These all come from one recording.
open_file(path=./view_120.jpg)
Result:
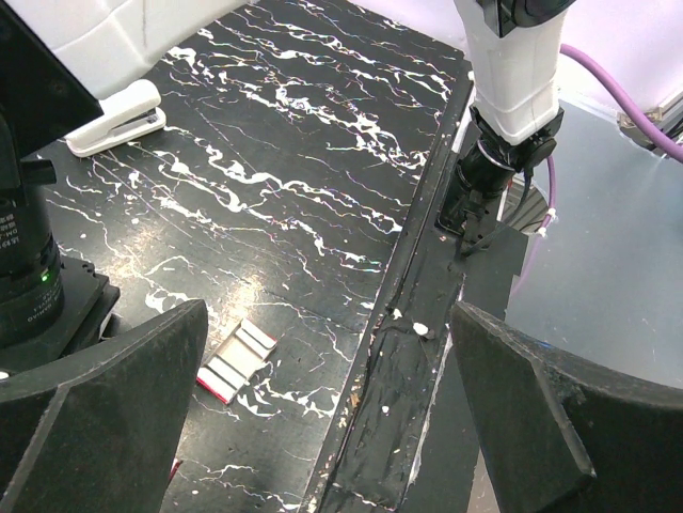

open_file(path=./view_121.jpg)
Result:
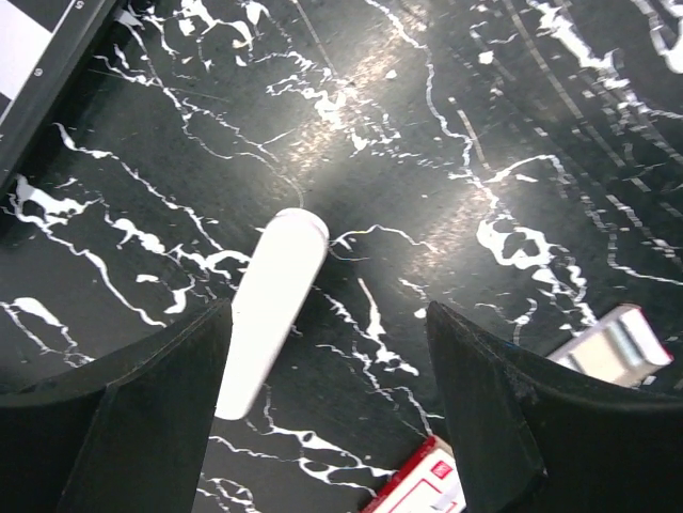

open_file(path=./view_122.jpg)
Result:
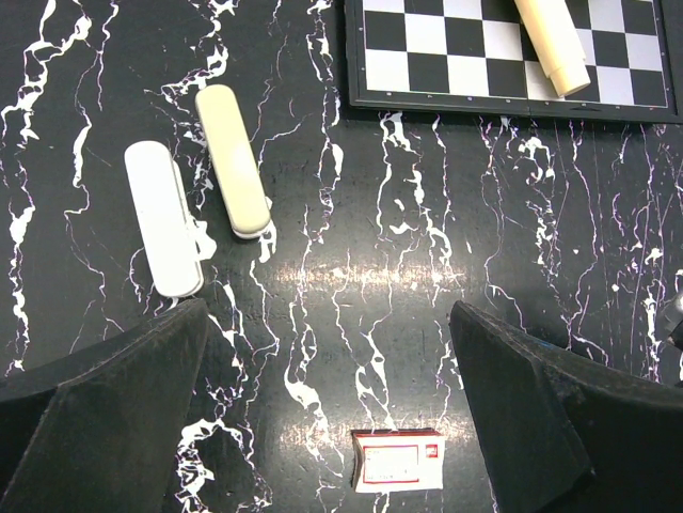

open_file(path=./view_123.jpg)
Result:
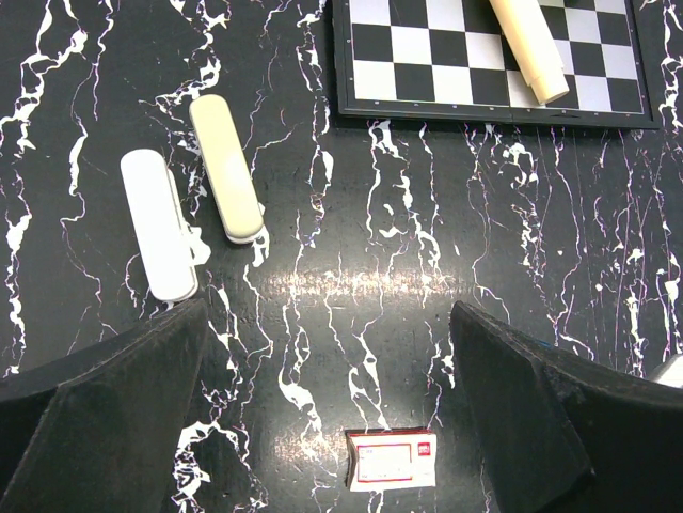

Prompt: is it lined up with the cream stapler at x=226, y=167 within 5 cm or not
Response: no

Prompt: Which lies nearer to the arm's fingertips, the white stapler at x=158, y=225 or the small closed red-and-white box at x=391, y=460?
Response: the white stapler

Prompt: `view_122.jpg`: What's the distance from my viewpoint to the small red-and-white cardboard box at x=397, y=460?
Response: 30.8 cm

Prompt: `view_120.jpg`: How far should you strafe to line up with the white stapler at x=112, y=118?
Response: left 22.7 cm

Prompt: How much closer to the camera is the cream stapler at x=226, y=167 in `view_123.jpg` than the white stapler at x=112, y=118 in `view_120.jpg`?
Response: 13.1 cm

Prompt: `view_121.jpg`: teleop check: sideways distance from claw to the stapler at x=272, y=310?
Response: left 2.4 cm

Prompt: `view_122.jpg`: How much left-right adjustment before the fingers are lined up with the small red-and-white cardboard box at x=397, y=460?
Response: right 4.9 cm

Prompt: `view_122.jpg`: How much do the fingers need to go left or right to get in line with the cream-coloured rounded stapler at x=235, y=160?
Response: left 6.5 cm

